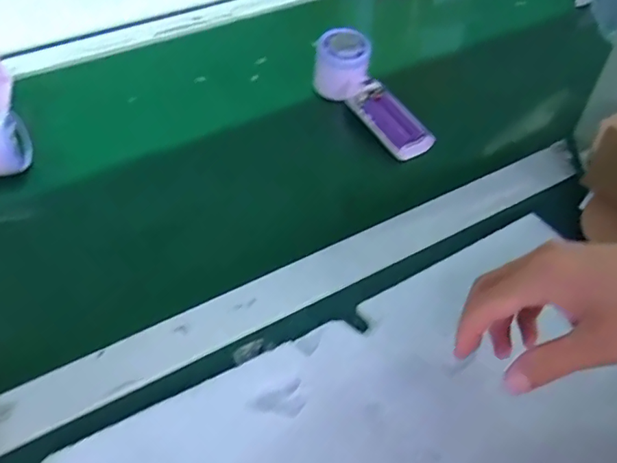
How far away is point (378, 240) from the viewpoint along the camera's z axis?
45.3 cm

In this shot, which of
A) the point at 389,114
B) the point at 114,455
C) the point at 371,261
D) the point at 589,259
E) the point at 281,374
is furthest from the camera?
the point at 389,114

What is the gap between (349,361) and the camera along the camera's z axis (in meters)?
0.35

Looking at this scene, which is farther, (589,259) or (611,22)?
(611,22)

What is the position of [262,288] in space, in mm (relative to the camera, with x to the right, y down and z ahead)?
(-36, 44, 407)

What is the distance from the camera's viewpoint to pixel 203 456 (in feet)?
1.02

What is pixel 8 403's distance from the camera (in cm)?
34.3

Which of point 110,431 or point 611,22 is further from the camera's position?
point 611,22

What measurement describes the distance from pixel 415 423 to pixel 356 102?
0.33 metres

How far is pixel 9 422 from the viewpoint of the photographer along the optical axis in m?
0.34

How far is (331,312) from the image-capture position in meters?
0.39

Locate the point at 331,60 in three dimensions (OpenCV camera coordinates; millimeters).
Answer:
(24, -178, 542)

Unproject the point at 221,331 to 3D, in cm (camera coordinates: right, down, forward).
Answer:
(-6.3, 7.2, 37.9)

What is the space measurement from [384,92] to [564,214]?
0.677 feet

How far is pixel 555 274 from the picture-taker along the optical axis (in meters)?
0.27

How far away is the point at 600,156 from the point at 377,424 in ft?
0.94

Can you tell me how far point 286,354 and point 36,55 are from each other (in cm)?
49.3

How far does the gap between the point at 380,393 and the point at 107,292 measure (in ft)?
1.18

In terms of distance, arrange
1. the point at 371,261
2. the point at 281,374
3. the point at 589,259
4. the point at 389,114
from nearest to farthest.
the point at 589,259, the point at 281,374, the point at 371,261, the point at 389,114

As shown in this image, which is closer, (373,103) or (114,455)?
(114,455)

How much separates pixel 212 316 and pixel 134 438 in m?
0.10

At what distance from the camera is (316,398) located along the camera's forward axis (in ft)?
1.11

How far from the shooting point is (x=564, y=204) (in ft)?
1.47
